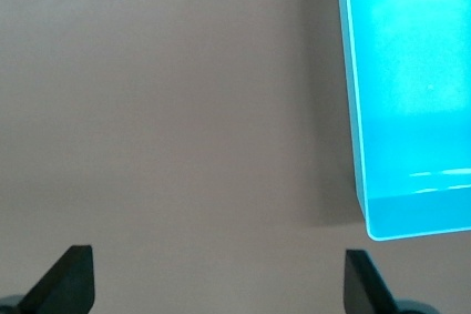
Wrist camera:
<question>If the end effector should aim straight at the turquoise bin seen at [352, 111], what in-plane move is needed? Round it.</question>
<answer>Right: 14 cm and up: 0 cm</answer>
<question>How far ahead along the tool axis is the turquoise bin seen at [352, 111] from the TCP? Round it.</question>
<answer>38 cm</answer>
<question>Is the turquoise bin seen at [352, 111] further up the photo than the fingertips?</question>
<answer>Yes</answer>
